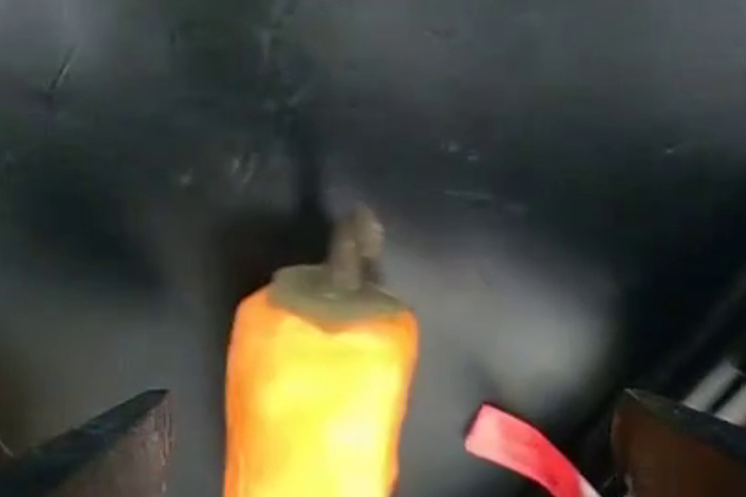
Please estimate the fingertips' distance from the orange carrot. -> 2.2 centimeters
